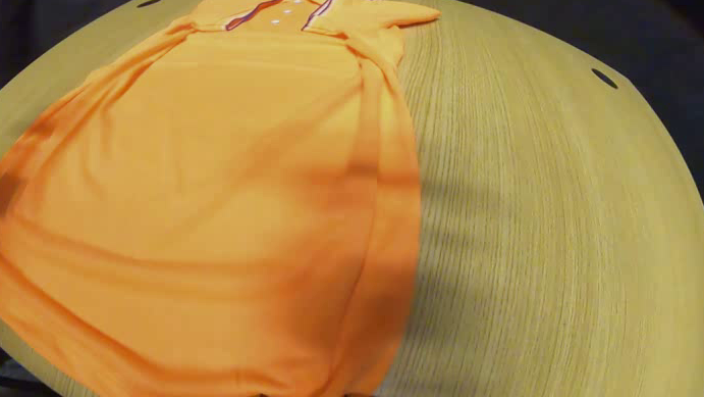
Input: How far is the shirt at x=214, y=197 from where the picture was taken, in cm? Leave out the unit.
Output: 16.3
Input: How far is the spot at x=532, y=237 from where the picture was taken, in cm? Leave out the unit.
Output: 17.2
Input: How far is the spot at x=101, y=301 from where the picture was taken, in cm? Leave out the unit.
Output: 11.9
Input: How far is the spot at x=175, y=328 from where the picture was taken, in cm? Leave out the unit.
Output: 11.9
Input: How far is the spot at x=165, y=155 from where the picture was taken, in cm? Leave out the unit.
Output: 17.8
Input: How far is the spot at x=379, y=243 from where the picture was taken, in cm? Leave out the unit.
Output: 15.7
